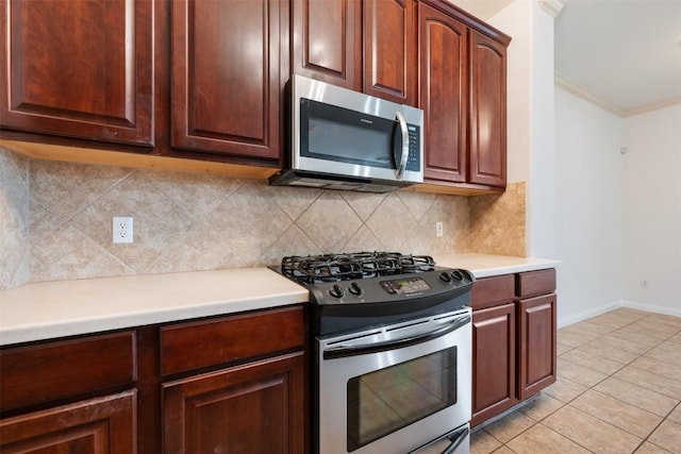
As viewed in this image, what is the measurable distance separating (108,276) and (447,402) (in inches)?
64.6

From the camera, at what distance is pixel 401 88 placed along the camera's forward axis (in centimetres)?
167

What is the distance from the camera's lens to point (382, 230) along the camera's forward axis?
2.03 m

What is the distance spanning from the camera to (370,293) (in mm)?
1129

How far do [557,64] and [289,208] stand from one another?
3258 mm

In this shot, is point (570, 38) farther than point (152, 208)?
Yes

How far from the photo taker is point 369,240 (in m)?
1.97

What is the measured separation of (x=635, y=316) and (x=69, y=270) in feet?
18.5

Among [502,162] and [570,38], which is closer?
[502,162]

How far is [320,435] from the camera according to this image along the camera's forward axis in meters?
1.06

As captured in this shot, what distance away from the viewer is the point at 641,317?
377 centimetres

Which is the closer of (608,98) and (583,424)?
(583,424)

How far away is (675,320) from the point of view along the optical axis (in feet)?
11.9

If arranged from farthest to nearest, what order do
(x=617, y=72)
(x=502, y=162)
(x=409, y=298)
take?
1. (x=617, y=72)
2. (x=502, y=162)
3. (x=409, y=298)

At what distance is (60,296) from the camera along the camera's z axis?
3.15 ft

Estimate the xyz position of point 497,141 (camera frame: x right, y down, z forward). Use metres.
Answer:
(1.15, -0.62, 2.17)

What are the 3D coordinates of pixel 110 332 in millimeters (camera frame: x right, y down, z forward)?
(-609, 278, 785)

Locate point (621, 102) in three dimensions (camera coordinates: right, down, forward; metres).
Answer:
(3.68, -1.63, 3.88)

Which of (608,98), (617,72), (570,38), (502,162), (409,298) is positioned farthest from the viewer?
(608,98)

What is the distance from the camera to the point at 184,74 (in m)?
1.14

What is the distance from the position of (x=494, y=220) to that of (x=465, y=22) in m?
1.40

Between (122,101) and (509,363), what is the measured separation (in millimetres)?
2256

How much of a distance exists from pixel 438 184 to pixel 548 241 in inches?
41.8
